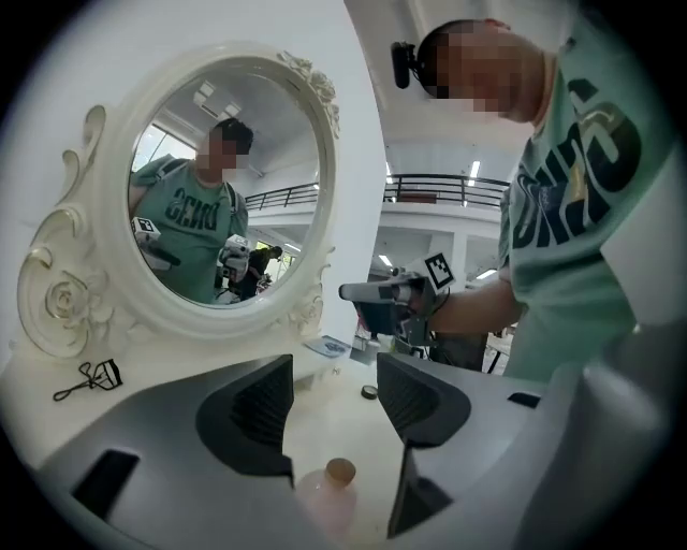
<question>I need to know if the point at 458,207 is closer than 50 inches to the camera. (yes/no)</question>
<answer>No.</answer>
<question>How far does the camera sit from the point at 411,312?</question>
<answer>254 millimeters.</answer>
